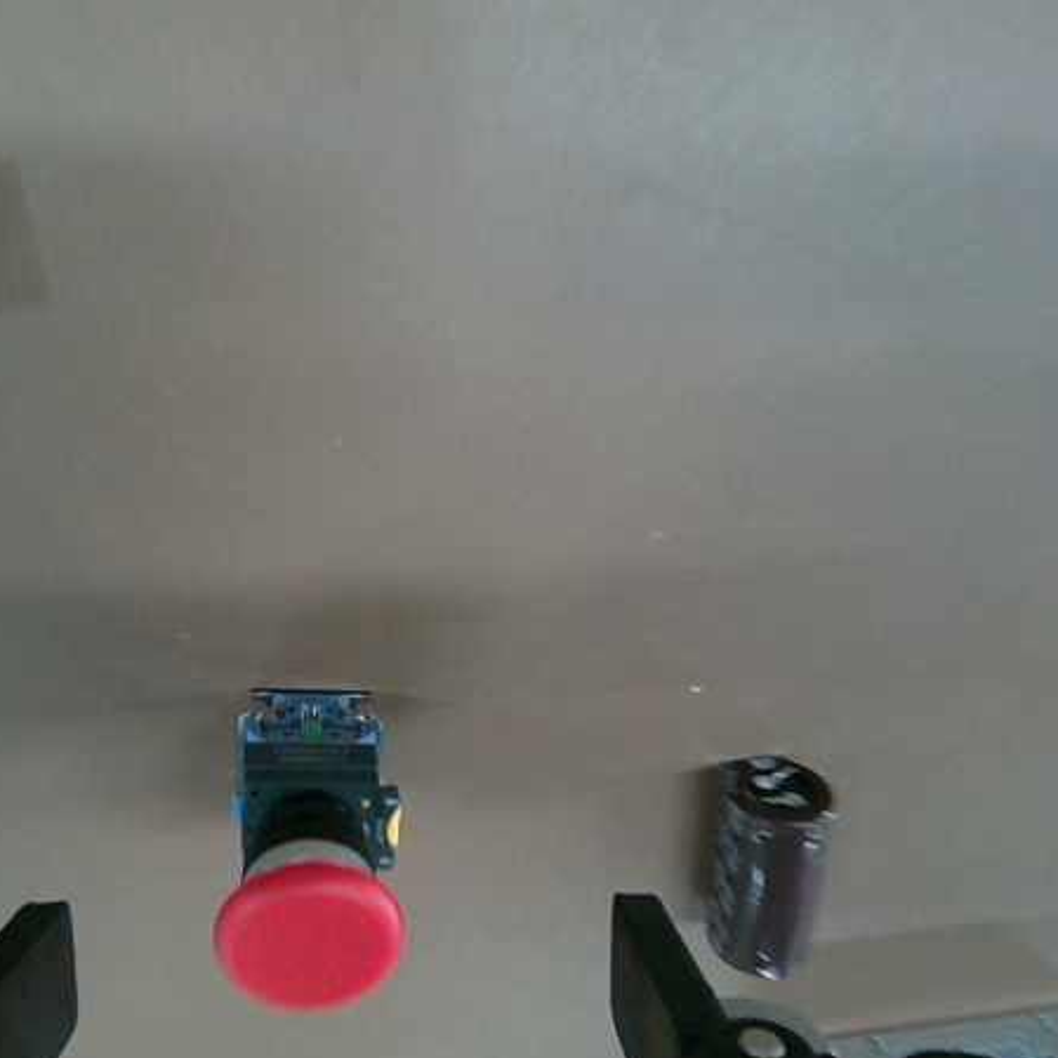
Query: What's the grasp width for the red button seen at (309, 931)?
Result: Something like 3.9 centimeters.
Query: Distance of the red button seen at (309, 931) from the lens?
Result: The camera is 18.7 centimeters from the red button seen at (309, 931).
